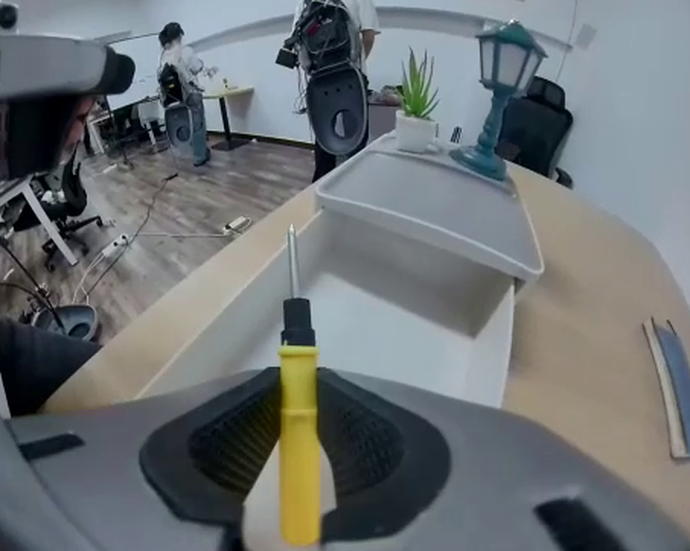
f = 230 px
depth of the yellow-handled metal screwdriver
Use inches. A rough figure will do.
4 inches
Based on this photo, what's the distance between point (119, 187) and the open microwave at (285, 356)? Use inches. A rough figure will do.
no open microwave in this image
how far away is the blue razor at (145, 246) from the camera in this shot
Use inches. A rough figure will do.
not in this picture
